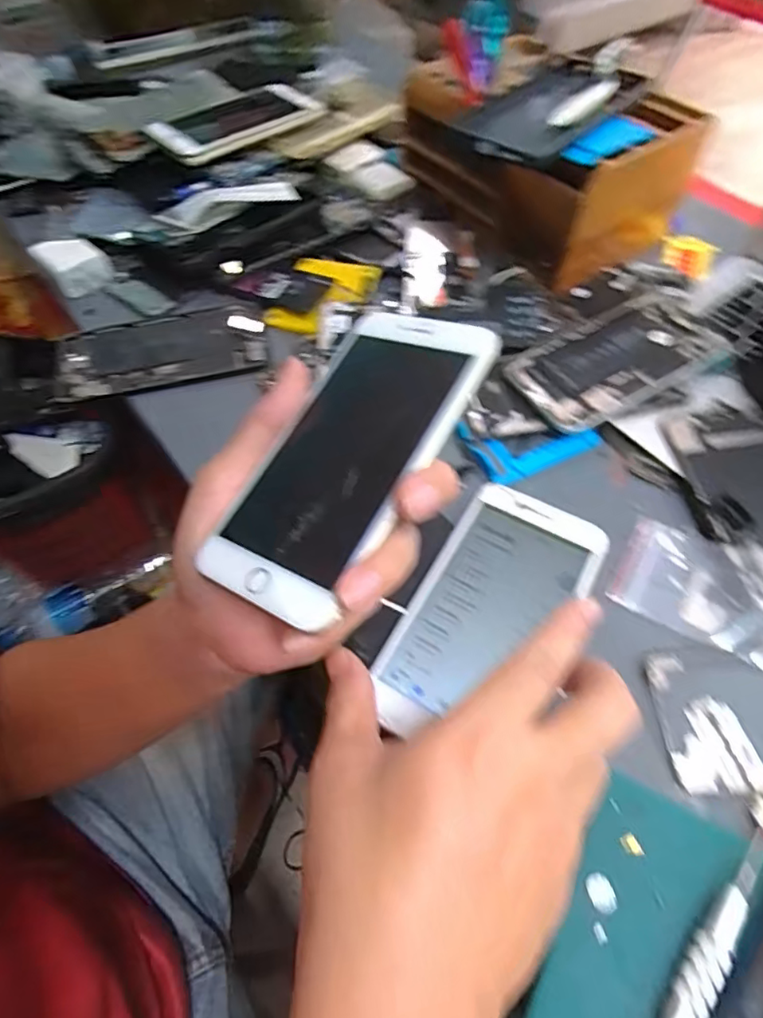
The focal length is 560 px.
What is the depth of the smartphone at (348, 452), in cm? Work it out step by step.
Opposite edges: (435, 319), (256, 607)
Actual size parallel to the image plane ~ 14.9 cm
Size in the image = sqrt((435 - 256)**2 + (607 - 319)**2) = 339 px
Distance from the camera = focal length * actual size / size in the image = 560 * 14.9 / 339 = 24.6 cm
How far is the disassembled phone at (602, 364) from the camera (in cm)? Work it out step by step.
Opposite edges: (530, 406), (696, 321)
Actual size parallel to the image plane ~ 13.2 cm
Size in the image = sqrt((696 - 530)**2 + (406 - 321)**2) = 186 px
Distance from the camera = focal length * actual size / size in the image = 560 * 13.2 / 186 = 39.7 cm
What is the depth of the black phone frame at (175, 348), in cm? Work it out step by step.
Opposite edges: (57, 372), (265, 333)
Actual size parallel to the image plane ~ 16.2 cm
Size in the image = sqrt((265 - 57)**2 + (372 - 333)**2) = 212 px
Distance from the camera = focal length * actual size / size in the image = 560 * 16.2 / 212 = 42.8 cm
